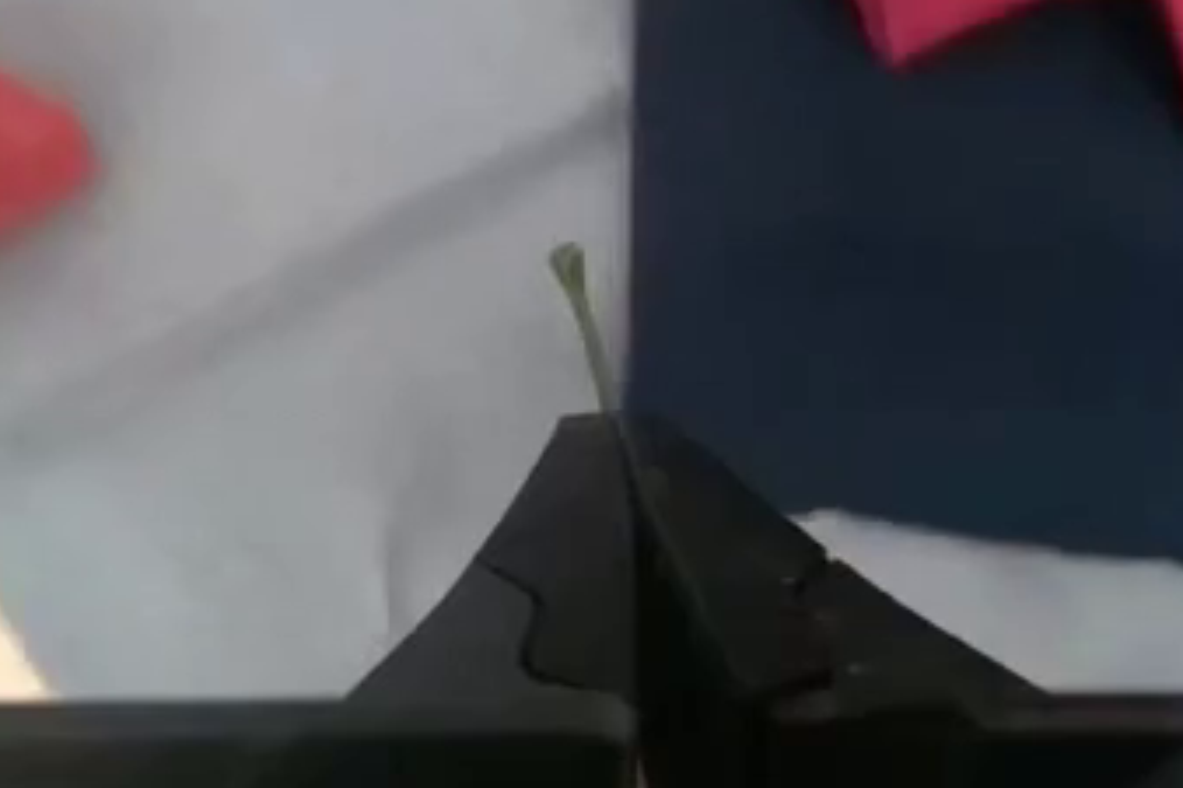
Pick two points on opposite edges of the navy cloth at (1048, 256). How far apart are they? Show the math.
Real size ≈ 5.6 cm
Edge pixels: (869, 513), (1176, 74)
Apparent size = √((1176 − 869)² + (513 − 74)²) = 536 px
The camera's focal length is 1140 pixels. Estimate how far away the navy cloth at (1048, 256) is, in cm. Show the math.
Distance from the camera = focal length × real size ÷ apparent size = 1140 × 5.6 ÷ 536 = 11.9 cm
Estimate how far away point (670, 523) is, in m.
0.081
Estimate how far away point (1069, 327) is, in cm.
12.0
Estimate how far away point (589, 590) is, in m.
0.071
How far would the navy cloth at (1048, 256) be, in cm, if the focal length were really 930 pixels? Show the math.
Distance from the camera = focal length × real size ÷ apparent size = 930 × 5.6 ÷ 536 = 9.7 cm
